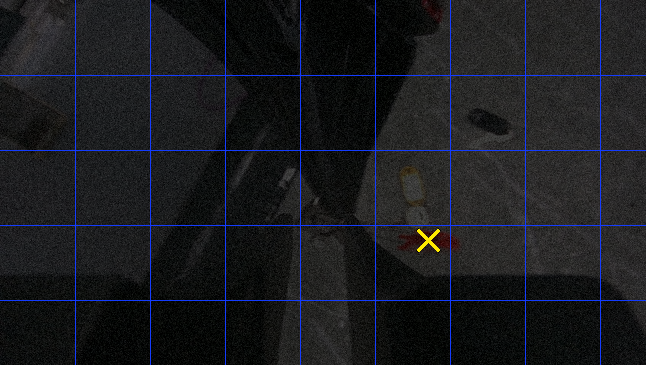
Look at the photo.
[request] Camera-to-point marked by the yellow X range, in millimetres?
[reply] 381
